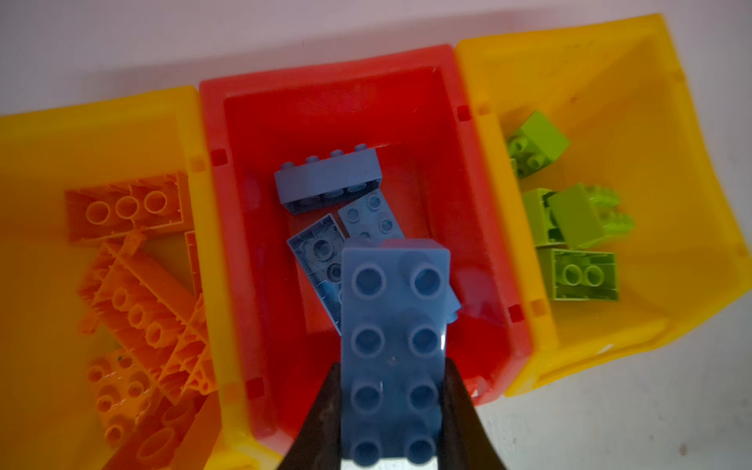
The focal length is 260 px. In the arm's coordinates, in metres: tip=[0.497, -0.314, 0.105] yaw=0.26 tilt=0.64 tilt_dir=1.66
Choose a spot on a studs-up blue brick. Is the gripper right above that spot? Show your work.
Studs-up blue brick: at (382, 385)
Where the gripper would land: (377, 379)
Offset right in the image ≈ -0.002 m
Offset up in the image ≈ 0.006 m (as if seen from straight overhead; perspective puts the point's pixel below the landing spot)
Image right, in the arm's axes = (cos(yaw), sin(yaw)) = (cos(0.26), sin(0.26)) = (0.966, 0.257)
Image up, in the arm's axes = (-sin(yaw), cos(yaw)) = (-0.257, 0.966)
Move = offset right × image right + offset up × image up = -0.002 × (0.966, 0.257) + 0.006 × (-0.257, 0.966) = (-0.003, 0.005) m
Goal = tip + move = (0.497, -0.314) + (-0.003, 0.005) = (0.494, -0.309) m
Length of the move = √((-0.003)² + 0.005²) = 0.006 m
Lined up (within 0.02 m)? 0.006 < 0.02, so yes
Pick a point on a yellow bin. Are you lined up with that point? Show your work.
Yellow bin: at (601, 75)
Where the gripper would land: (377, 379)
Offset right in the image ≈ 0.148 m
Offset up in the image ≈ 0.150 m
Image right, in the arm's axes = (cos(yaw), sin(yaw)) = (cos(0.26), sin(0.26)) = (0.966, 0.257)
Image up, in the arm's axes = (-sin(yaw), cos(yaw)) = (-0.257, 0.966)
Move = offset right × image right + offset up × image up = 0.148 × (0.966, 0.257) + 0.150 × (-0.257, 0.966) = (0.104, 0.183) m
Goal = tip + move = (0.497, -0.314) + (0.104, 0.183) = (0.601, -0.131) m
Length of the move = √(0.104² + 0.183²) = 0.210 m
Lined up (within 0.02 m)? 0.210 ≥ 0.02, so no
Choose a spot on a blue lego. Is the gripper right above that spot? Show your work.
Blue lego: at (317, 245)
Where the gripper would land: (377, 379)
Offset right in the image ≈ -0.030 m
Offset up in the image ≈ 0.052 m
Image right, in the arm's axes = (cos(yaw), sin(yaw)) = (cos(0.26), sin(0.26)) = (0.966, 0.257)
Image up, in the arm's axes = (-sin(yaw), cos(yaw)) = (-0.257, 0.966)
Move = offset right × image right + offset up × image up = -0.030 × (0.966, 0.257) + 0.052 × (-0.257, 0.966) = (-0.042, 0.043) m
Goal = tip + move = (0.497, -0.314) + (-0.042, 0.043) = (0.455, -0.271) m
Length of the move = √((-0.042)² + 0.043²) = 0.060 m
Lined up (within 0.02 m)? 0.060 ≥ 0.02, so no
